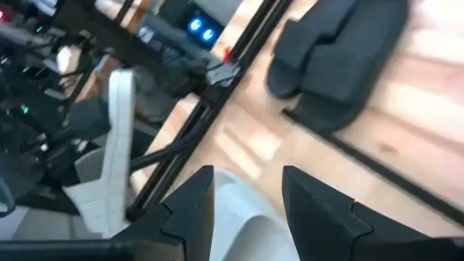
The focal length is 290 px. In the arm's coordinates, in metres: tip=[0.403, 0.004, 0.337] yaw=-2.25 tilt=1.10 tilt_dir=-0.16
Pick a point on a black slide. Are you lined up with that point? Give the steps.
Black slide: pixel (345, 62)
Where the gripper would land if lowered vertically: (445, 254)
Gap right in the image ≈ -0.033 m
Gap up in the image ≈ 0.268 m
Image right, in the arm's axes = (cos(yaw), sin(yaw)) = (cos(-2.25), sin(-2.25)) = (-0.628, -0.778)
Image up, in the arm's axes = (-sin(yaw), cos(yaw)) = (0.778, -0.628)
Move = gap right × image right + gap up × image up = -0.033 × (-0.628, -0.778) + 0.268 × (0.778, -0.628) = (0.229, -0.143) m
New position = tip + move = (0.403, 0.004) + (0.229, -0.143) = (0.632, -0.139) m
Distance to move = √(0.229² + (-0.143)²) = 0.270 m
Lined up (within 0.02 m)? 0.270 ≥ 0.02, so no
